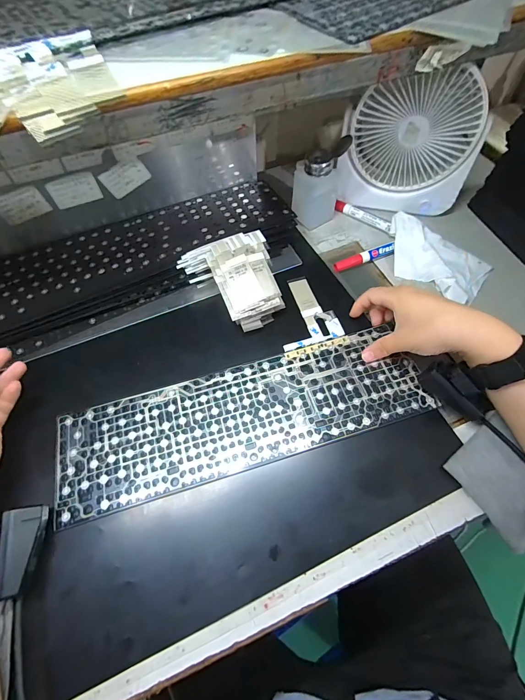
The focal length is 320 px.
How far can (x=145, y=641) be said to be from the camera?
27.5 cm

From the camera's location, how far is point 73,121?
22.4cm

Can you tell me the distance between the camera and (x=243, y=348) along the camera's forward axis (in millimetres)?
414

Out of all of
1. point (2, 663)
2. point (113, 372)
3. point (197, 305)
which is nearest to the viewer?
point (2, 663)

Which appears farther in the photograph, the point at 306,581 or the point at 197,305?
the point at 197,305

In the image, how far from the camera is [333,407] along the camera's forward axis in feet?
1.221

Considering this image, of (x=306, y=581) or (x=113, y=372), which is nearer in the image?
(x=306, y=581)

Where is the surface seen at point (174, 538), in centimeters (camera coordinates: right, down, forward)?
(-8.4, 18.1, 30.9)

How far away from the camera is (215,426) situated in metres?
0.363

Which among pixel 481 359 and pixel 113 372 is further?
pixel 113 372

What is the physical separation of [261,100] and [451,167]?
0.335 m

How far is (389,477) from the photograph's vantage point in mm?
334

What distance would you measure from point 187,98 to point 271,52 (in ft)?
0.268

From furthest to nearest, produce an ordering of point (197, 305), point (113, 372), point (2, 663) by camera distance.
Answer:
1. point (197, 305)
2. point (113, 372)
3. point (2, 663)

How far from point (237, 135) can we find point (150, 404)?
0.397 m

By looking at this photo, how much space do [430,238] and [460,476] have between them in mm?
344

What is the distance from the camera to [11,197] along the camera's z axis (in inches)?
16.22

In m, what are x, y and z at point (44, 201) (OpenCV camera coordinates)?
(-0.293, -0.200, 0.433)

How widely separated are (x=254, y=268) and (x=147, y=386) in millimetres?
203

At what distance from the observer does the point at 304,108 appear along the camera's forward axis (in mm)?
586

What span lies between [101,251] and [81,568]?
38.4cm

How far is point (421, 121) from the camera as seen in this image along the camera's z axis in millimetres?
429

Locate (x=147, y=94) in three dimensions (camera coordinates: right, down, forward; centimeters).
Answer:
(-8.8, -19.5, 24.5)
